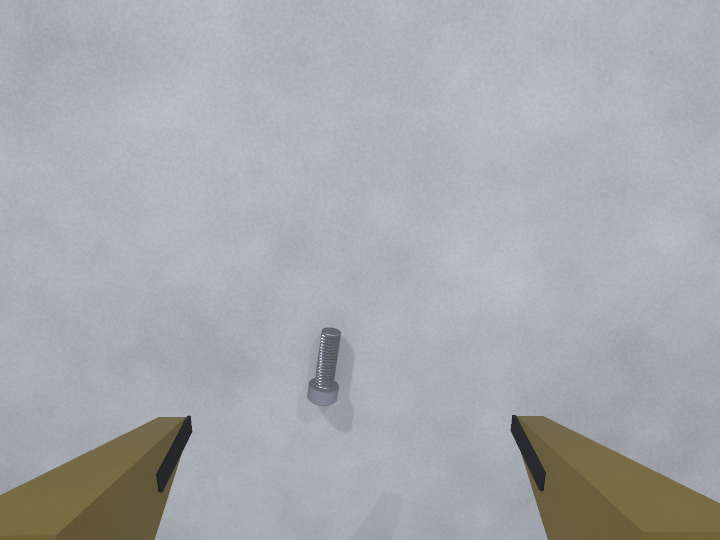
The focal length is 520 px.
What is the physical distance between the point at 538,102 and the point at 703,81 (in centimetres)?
4.3

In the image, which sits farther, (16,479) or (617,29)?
(16,479)

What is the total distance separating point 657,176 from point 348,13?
0.313 feet

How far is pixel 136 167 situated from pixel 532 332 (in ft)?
0.411

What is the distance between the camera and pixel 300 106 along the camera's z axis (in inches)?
5.59

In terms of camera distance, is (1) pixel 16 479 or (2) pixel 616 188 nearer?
(2) pixel 616 188

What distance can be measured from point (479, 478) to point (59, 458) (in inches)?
5.50

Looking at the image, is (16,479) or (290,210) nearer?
(290,210)

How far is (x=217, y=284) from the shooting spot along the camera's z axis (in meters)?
0.156

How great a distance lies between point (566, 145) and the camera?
0.144 m

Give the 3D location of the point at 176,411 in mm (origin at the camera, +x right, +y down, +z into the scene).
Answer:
(-59, 46, 168)

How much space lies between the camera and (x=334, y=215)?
0.492ft

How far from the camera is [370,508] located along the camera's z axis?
178 mm

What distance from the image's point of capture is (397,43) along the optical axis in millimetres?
137

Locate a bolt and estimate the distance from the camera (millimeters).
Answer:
[325,370], 156 millimeters

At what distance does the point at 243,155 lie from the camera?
0.146 m

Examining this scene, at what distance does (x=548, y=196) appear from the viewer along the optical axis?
148mm

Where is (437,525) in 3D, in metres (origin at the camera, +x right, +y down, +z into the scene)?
(0.027, 0.088, 0.179)
